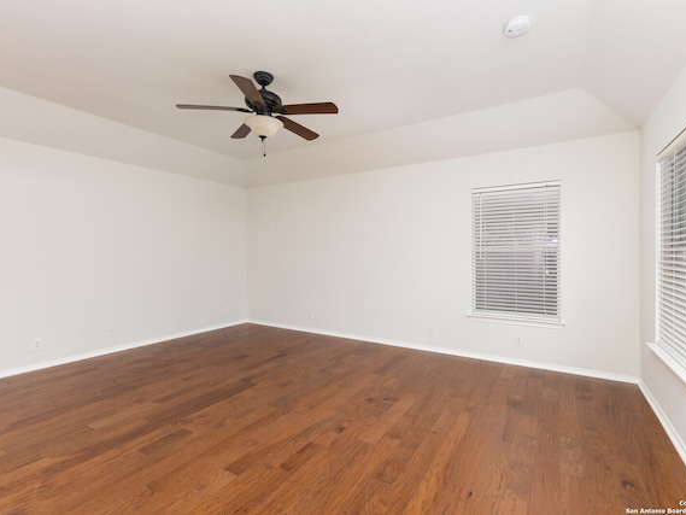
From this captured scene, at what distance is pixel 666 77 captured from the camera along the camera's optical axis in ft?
7.71

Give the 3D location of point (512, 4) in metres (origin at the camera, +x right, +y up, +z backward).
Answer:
(1.09, 1.62, -2.09)

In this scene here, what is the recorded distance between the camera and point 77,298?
4311mm

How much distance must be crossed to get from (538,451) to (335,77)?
3379 mm

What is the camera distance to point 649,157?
3.02 m

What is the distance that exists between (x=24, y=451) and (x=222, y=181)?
465 centimetres

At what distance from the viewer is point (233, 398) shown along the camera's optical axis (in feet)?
10.2

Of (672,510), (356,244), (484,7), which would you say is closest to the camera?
(672,510)

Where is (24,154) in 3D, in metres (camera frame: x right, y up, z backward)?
(-3.73, 1.20, -3.86)

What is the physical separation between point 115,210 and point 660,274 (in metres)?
6.32

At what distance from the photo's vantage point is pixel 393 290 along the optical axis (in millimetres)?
4937

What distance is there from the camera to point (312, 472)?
6.73 ft

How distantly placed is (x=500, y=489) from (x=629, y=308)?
2.73 m

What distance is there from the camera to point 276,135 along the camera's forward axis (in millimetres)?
4427

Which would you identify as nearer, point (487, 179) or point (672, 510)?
point (672, 510)

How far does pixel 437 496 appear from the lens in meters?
1.84

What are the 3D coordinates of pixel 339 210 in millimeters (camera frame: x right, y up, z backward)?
(-57, 785, -5461)

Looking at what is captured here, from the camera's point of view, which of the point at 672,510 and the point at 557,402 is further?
the point at 557,402

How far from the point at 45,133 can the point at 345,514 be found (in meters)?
4.89

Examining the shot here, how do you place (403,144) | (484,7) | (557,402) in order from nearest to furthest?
(484,7) < (557,402) < (403,144)

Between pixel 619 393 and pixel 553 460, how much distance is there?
5.27ft

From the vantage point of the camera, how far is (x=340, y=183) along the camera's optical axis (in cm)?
544

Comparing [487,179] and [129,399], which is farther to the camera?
[487,179]
